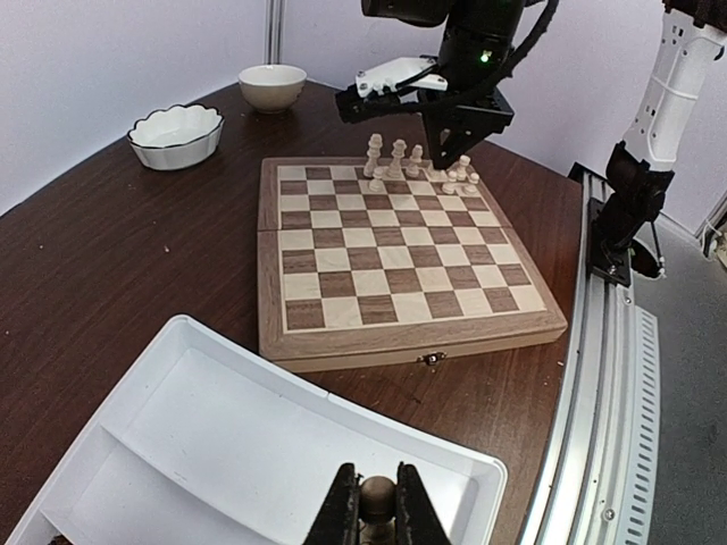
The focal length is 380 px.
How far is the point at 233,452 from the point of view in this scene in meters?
0.242

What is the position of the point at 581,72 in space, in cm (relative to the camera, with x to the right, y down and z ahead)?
(36.4, -37.4, 53.5)

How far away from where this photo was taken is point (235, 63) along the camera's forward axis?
0.687 metres

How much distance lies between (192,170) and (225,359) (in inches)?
12.09

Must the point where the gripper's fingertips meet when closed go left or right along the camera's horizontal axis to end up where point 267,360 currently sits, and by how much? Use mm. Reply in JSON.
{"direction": "left", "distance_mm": 82}

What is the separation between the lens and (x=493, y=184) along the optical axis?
53.9cm

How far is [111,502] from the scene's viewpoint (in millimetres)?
196

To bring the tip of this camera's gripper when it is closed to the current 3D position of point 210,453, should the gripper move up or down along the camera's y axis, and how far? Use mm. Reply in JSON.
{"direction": "down", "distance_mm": 68}

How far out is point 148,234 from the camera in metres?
0.372

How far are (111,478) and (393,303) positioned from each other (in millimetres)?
270

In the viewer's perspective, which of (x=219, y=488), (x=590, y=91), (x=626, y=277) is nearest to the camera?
(x=219, y=488)

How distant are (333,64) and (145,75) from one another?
1.326 feet

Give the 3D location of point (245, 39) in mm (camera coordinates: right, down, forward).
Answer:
(-276, -526, 674)

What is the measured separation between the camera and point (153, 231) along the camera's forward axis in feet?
1.239

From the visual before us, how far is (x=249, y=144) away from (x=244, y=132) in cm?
4.3

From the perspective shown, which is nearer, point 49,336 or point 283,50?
point 49,336

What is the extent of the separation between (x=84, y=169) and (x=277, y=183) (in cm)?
32.5

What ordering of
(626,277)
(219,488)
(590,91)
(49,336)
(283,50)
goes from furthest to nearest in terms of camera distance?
(283,50) → (590,91) → (626,277) → (49,336) → (219,488)

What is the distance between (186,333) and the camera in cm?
27.3

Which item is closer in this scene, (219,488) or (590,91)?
(219,488)

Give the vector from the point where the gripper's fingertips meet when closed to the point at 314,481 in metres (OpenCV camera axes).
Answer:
(-0.043, 0.085, 0.146)

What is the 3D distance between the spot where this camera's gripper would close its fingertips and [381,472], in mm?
178

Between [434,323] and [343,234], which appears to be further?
[343,234]

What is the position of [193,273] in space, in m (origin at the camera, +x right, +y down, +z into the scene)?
(-0.178, -0.011, 0.348)

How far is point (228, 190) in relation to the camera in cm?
44.1

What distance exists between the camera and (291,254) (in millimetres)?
348

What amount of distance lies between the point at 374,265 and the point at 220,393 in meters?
0.177
